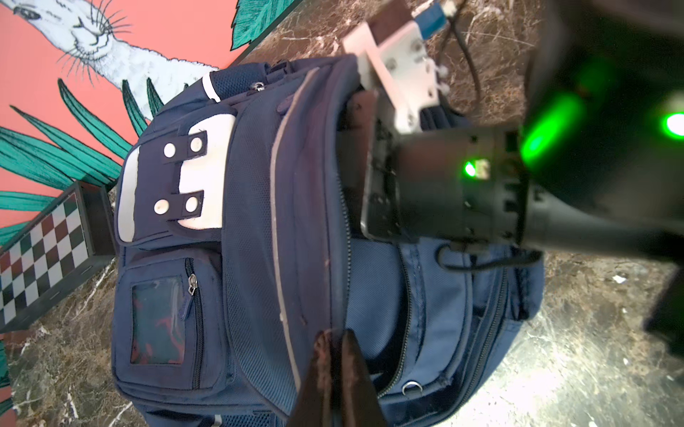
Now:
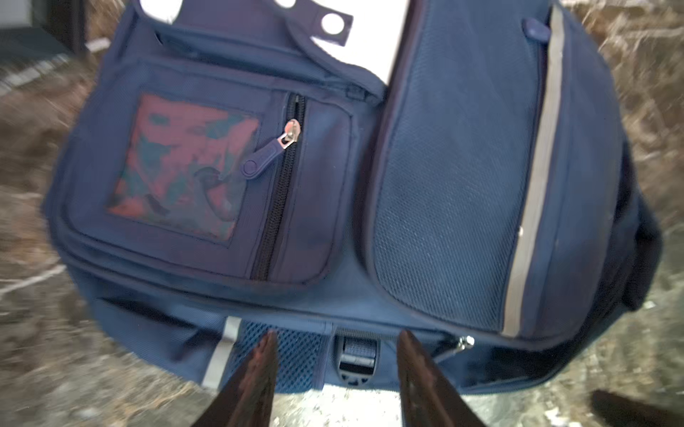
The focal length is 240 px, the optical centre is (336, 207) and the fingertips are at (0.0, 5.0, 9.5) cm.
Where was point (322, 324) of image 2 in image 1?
[244, 411]
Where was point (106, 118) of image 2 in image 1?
[117, 308]
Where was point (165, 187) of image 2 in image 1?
[150, 340]
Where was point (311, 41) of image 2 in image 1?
[180, 225]
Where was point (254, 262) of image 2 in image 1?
[193, 376]
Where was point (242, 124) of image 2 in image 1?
[174, 285]
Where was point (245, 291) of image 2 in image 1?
[194, 398]
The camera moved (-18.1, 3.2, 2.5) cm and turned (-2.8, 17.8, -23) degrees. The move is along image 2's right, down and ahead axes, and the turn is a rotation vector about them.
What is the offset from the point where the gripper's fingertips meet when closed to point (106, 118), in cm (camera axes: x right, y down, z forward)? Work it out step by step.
In image 1: (117, 308)
Lens distortion: small
Corrected for the turn = (117, 308) rotated by (2.8, -17.8, 23) degrees = (-115, 184)
Shift in x = -115 − 106 = -221 px
Pixels from centre = -115 − 336 = -451 px
Depth = (focal length × move right − pixels from centre × move ahead) ÷ shift = (240 × (-18.1) − (-451) × 2.5) ÷ (-221) = (-4344 − (-1127.5)) ÷ (-221) = -3216.5 ÷ (-221) = 14.6 cm
Right of the camera ≈ -14.0 cm
Down from the camera ≈ -5.1 cm
From the fingertips = (right, down, depth) − fingertips = (-14.0, -5.1, 14.6) − (0.0, 5.0, 9.5) = (-14.0, -10.1, 5.1) cm
Between the fingers? no
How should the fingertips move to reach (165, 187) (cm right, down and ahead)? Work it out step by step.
In image 1: (150, 340)
Lens distortion: small
Corrected for the turn = (150, 340) rotated by (2.8, -17.8, 23) degrees = (-66, 244)
Shift in x = -66 − 165 = -231 px
Pixels from centre = -66 − 336 = -402 px
Depth = (focal length × move right − pixels from centre × move ahead) ÷ shift = (240 × (-18.1) − (-402) × 2.5) ÷ (-231) = (-4344 − (-1005)) ÷ (-231) = -3339 ÷ (-231) = 14.5 cm
Right of the camera = (x − centre x) × depth ÷ focal length = (165 − 336) × 14.5 ÷ 240 = -10.3 cm
Down from the camera = (y − centre y) × depth ÷ focal length = (187 − 207) × 14.5 ÷ 240 = -1.2 cm
From the fingertips = (right, down, depth) − fingertips = (-10.3, -1.2, 14.5) − (0.0, 5.0, 9.5) = (-10.3, -6.2, 5.0) cm
Between the fingers? no
